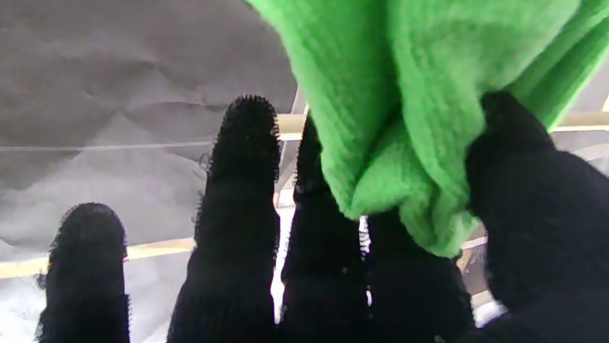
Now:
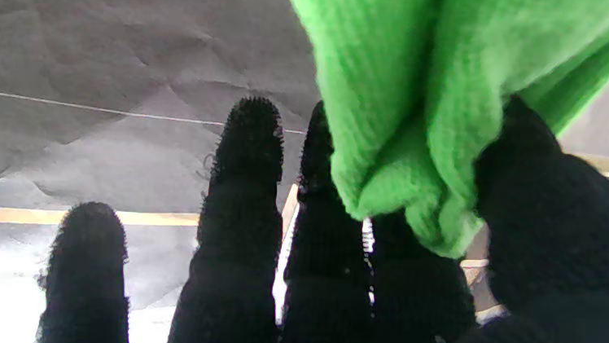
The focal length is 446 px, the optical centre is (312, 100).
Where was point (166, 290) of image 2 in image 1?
[155, 324]
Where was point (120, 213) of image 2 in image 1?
hidden
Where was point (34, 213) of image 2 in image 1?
[1, 266]
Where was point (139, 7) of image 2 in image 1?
[77, 39]
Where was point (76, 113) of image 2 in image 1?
[30, 157]
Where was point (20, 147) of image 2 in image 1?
out of view
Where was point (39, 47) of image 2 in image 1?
out of view
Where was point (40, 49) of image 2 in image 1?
out of view
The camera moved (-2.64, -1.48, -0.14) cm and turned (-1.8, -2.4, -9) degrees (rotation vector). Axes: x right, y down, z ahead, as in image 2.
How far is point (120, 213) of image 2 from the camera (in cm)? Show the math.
Same point in image 1: hidden, so can't triangulate
Depth by eye ≈ 53.4 cm
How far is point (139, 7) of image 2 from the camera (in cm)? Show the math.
Same point in image 1: (77, 39)
Lens distortion: small
Corrected for the turn = (77, 39) rotated by (1.8, 2.4, 9) degrees = (112, -8)
Parallax in x = 112 − 139 = -27 px
Pixels from centre = 112 − 312 = -200 px
Depth = (focal length × move right − pixels from centre × move ahead) ÷ parallax = (446 × (-2.64) − (-200) × (-0.14)) ÷ (-27) = (-1177.44 − 28) ÷ (-27) = -1205.44 ÷ (-27) = 44.6 cm
